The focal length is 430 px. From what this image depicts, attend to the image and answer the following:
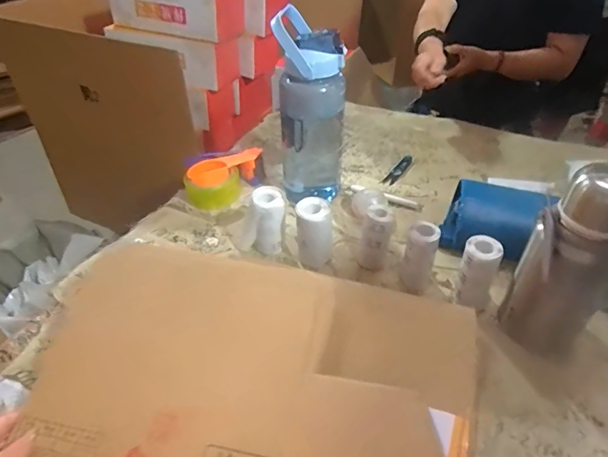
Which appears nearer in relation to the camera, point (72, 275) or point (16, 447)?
point (16, 447)

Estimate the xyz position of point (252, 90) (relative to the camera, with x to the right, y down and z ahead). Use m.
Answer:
(-0.151, -0.410, 1.285)

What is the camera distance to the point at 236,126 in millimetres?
1335

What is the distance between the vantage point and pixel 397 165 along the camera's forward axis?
0.92 meters

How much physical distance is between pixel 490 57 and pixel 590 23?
41.2 cm

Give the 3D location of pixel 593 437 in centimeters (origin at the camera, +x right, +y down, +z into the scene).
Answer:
(32.2, 23.2, 48.2)

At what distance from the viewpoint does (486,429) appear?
494 millimetres

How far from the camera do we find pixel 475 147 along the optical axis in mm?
1000

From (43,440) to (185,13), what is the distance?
2.925 ft

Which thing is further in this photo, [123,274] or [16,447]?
[123,274]

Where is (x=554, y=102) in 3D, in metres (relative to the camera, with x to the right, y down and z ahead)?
(0.915, -0.459, 1.580)

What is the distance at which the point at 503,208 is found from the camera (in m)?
0.69

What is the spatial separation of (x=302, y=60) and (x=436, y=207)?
0.36 meters

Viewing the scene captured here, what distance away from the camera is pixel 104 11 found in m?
1.17

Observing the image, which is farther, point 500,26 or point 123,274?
point 500,26

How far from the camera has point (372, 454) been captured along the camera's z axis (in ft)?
1.19

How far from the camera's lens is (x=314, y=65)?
2.161ft

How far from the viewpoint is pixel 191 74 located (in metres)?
1.09

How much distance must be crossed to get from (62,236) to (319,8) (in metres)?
1.29

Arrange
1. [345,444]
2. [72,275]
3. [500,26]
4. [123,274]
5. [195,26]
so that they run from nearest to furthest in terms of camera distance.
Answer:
[345,444] → [123,274] → [72,275] → [195,26] → [500,26]

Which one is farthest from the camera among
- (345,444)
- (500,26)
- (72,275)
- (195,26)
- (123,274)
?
(500,26)

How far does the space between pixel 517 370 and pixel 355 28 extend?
1.72 meters

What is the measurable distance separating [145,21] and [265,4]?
0.30 meters
